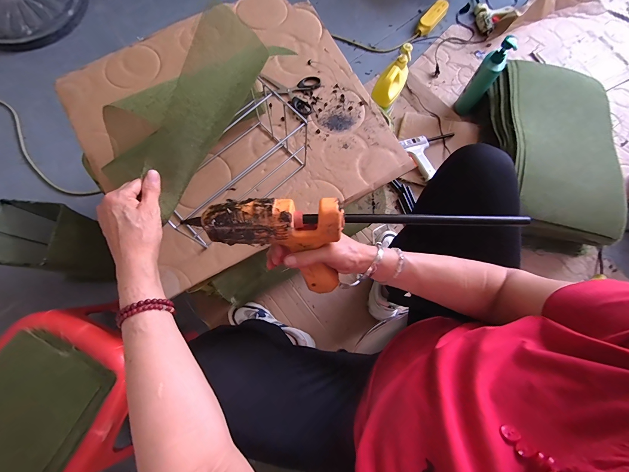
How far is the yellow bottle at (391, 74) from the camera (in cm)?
79.1
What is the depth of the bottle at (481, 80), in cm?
89.0
